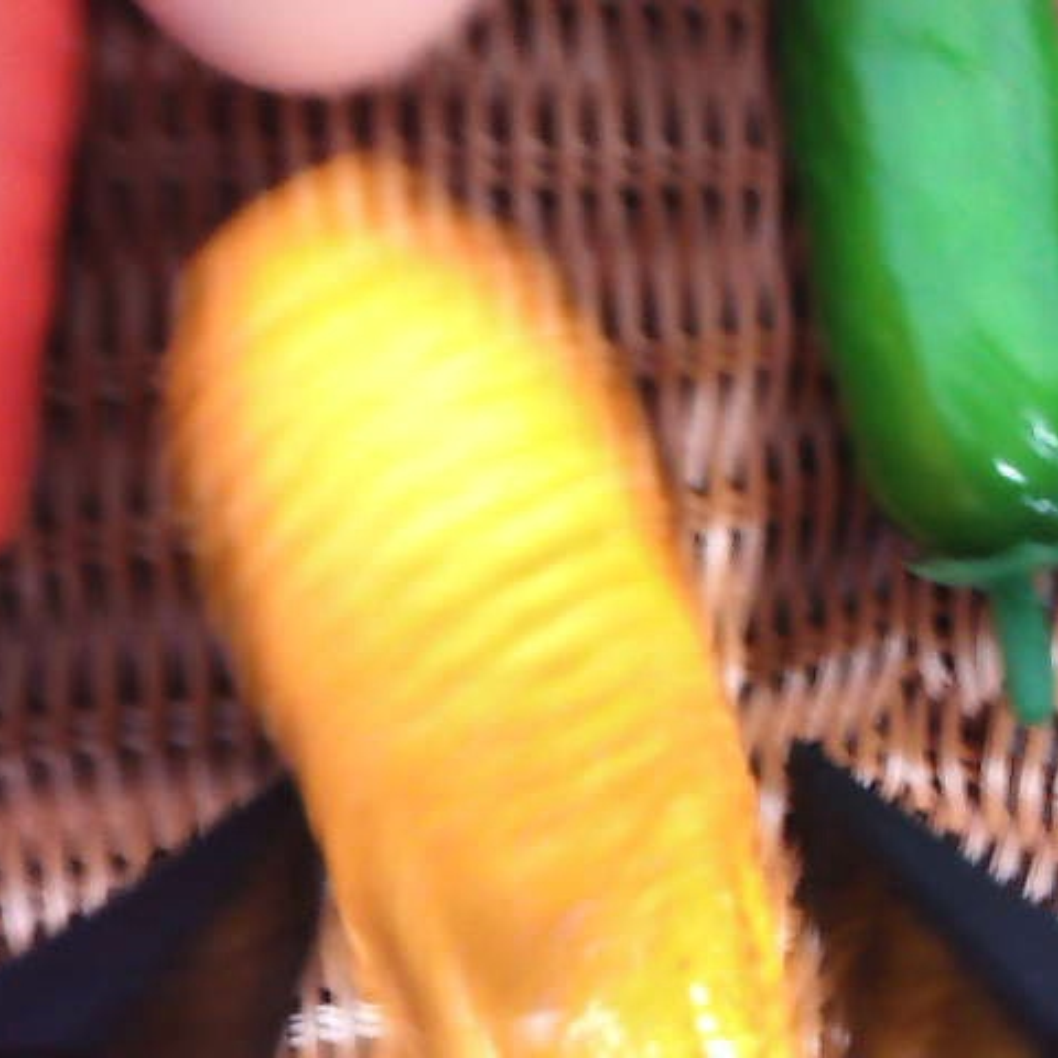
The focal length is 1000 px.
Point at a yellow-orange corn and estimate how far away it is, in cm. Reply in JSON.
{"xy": [483, 571], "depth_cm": 9.0}
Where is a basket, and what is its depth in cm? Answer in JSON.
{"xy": [591, 133], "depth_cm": 12.7}
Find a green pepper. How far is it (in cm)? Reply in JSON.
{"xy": [957, 287], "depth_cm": 10.8}
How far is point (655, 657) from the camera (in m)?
0.10
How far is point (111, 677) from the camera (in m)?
0.12
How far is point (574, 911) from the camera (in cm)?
9.0
